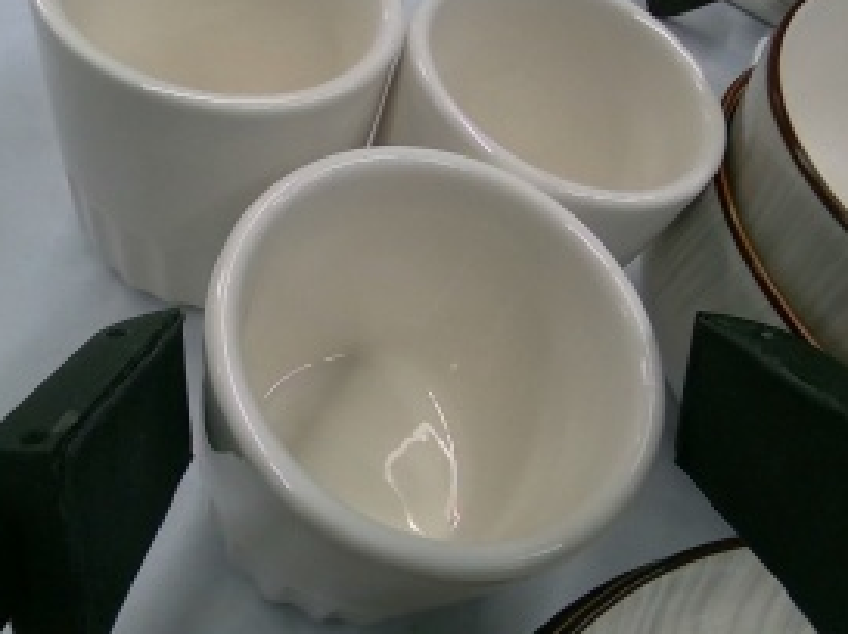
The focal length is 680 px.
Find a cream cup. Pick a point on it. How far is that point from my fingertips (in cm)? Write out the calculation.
Where the fingertips would meet: pixel (433, 358), depth ≈ 11.4 cm
Cream cup: pixel (551, 88), depth ≈ 15.2 cm
Forward = object depth − fingertip depth = 15.2 − 11.4 = 3.8 cm
Right of the fingertips ≈ 3.0 cm
Down from the fingertips ≈ -5.9 cm
Total distance = √(forward² + right² + down²) = √(3.8² + 3.0² + (-5.9)²) = 7.6 cm
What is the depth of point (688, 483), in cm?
16.6
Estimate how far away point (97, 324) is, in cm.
15.1
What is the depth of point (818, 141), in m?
0.144
